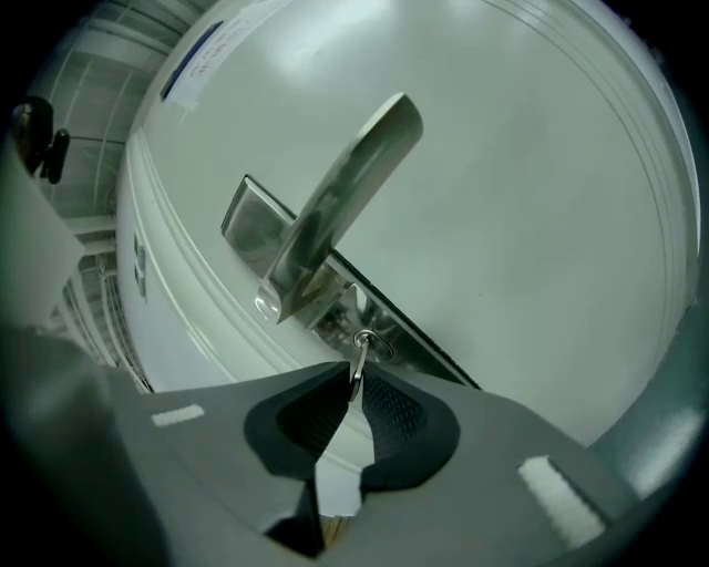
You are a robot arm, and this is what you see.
Distance to point column 296, row 336 exceeds distance to the handle at column 345, row 200 by how much in inches?
4.0 in
How much distance separates the camera from point column 384, row 280 in inches?
4.9 in
What's the range from the camera to point column 440, row 192 in inches?
3.9 in
